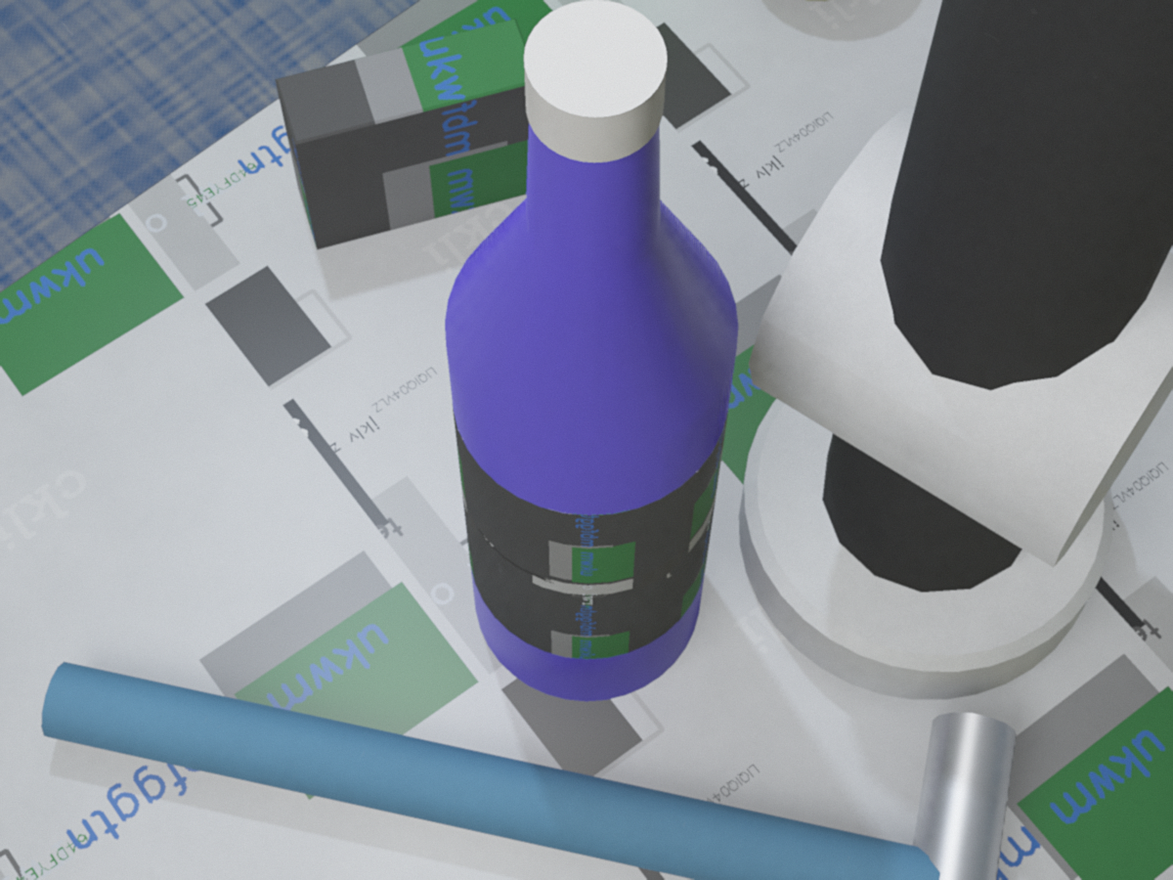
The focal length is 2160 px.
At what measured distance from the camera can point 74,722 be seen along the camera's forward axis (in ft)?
2.233

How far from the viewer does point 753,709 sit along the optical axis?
2.319 ft

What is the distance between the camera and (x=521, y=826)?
0.668m

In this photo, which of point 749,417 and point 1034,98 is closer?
point 1034,98

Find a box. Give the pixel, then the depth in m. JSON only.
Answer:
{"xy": [409, 133], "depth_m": 0.735}

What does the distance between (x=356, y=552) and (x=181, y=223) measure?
0.485ft

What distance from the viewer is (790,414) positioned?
2.347 feet

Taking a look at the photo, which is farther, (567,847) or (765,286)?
(765,286)

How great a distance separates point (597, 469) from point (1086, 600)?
0.217 meters

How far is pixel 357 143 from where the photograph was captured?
2.398ft

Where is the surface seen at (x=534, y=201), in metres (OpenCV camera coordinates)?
(-0.012, -0.054, 0.492)

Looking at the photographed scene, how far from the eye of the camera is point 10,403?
75.5 centimetres

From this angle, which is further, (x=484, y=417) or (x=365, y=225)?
(x=365, y=225)

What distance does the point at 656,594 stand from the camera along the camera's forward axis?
638mm

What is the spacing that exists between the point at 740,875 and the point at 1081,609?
142 mm

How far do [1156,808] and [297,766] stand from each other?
0.275 meters

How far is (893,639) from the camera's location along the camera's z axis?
680mm

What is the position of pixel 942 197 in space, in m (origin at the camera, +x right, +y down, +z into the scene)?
(0.084, -0.057, 0.510)
